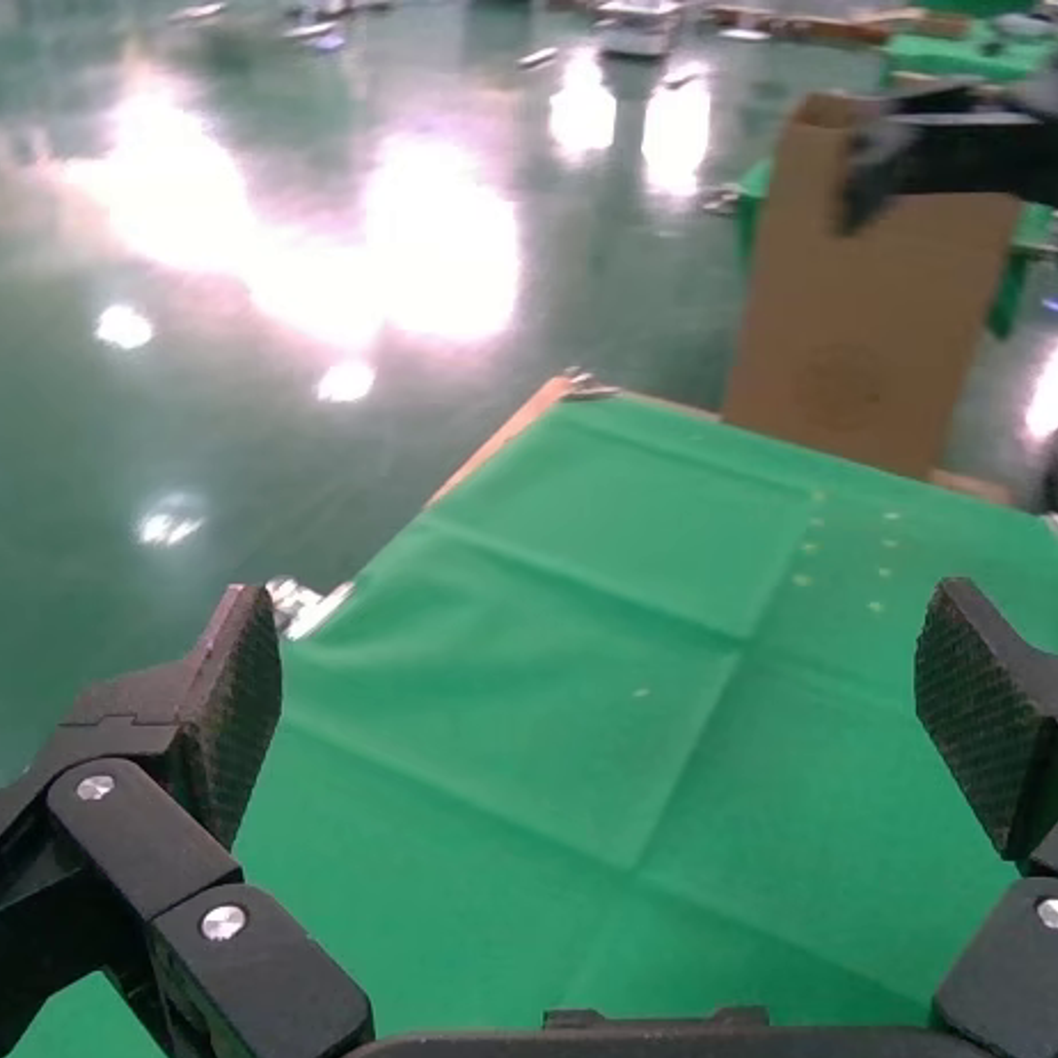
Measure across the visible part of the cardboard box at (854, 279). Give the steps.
Actual size: about 39.2 cm
Edges: (757, 250), (983, 318)
Size in pixels = sqrt((983 - 757)^2 + (318 - 250)^2) = 236 px
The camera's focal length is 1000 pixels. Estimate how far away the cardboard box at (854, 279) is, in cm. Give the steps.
Depth = focal length * actual size / size in pixels = 1000 * 39.2 / 236 = 166.1 cm
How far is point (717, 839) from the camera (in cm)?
69.3
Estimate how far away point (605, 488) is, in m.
1.023
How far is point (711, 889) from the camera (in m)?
0.660
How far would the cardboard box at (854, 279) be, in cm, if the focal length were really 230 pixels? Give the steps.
Depth = focal length * actual size / size in pixels = 230 * 39.2 / 236 = 38.2 cm
